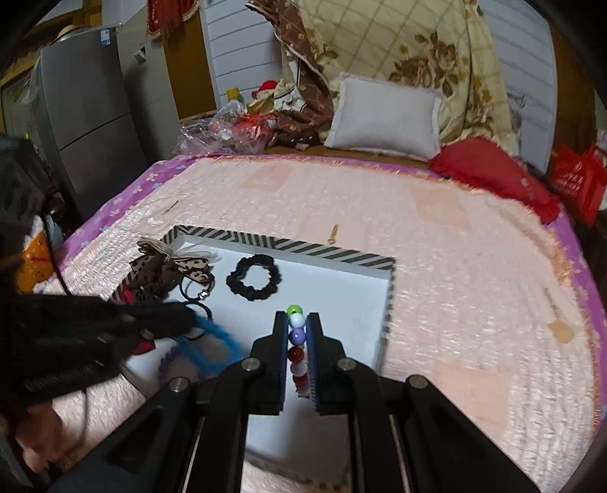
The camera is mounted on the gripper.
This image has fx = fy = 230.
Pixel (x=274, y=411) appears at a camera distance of 7 centimeters.
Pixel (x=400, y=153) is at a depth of 65 centimeters.
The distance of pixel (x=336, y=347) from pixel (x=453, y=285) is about 24 centimeters.
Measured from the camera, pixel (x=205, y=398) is 6 centimeters away.
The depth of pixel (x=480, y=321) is 20 centimeters.
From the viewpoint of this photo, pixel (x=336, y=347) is 9 centimeters away.
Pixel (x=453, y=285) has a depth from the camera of 24 centimeters.
